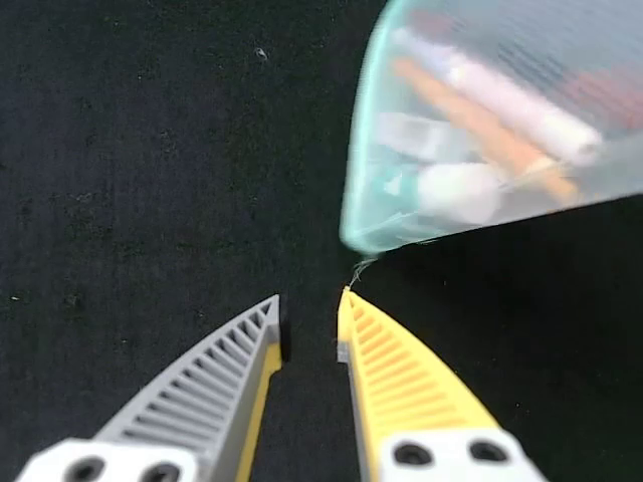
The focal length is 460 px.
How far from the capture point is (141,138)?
0.244 meters

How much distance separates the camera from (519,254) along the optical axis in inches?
9.23

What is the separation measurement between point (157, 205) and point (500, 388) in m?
0.192

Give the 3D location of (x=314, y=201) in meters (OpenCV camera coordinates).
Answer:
(0.002, -0.018, 0.239)

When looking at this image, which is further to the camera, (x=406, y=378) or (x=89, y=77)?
(x=89, y=77)

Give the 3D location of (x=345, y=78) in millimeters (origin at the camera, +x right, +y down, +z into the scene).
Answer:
(19, -87, 253)

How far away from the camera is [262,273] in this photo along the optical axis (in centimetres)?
23.0

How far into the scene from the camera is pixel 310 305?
22.8 cm

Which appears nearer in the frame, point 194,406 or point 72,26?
point 194,406

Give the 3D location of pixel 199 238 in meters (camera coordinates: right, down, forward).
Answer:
(-0.057, 0.002, 0.232)

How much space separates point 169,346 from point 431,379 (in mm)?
155

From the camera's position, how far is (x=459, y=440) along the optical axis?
0.255 ft

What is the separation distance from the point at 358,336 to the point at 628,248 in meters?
0.197

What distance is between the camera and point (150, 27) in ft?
0.854

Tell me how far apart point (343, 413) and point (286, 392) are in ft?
0.093

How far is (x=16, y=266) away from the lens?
0.227 metres

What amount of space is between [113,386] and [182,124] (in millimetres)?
136

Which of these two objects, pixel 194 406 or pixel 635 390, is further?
pixel 635 390

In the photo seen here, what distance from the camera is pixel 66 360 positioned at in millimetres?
217

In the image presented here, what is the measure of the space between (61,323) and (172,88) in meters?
0.134

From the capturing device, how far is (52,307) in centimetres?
22.3
